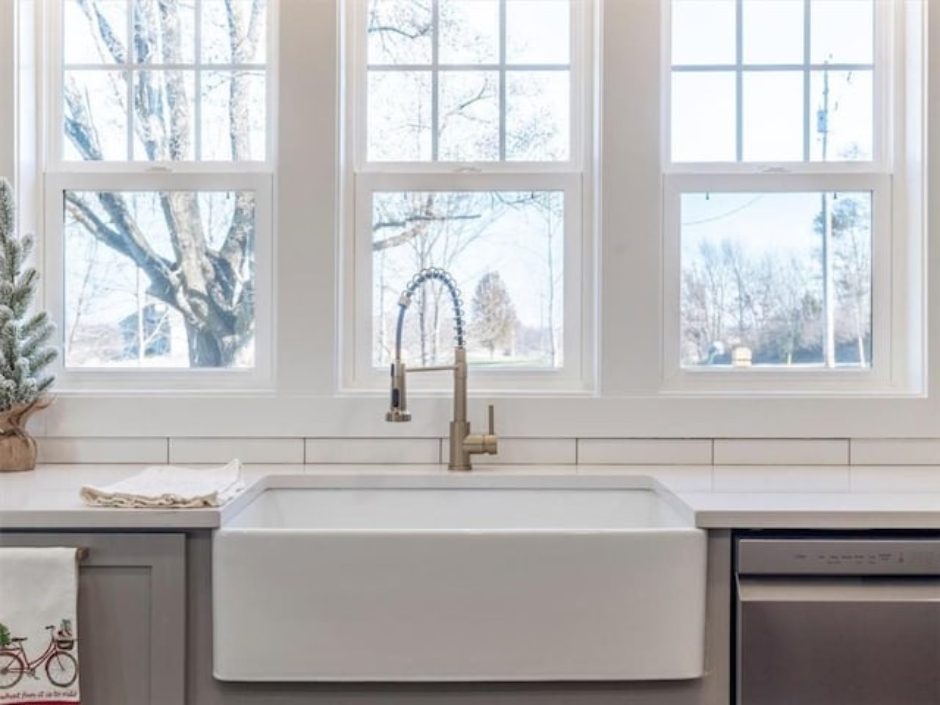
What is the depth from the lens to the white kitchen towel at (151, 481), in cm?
154.7
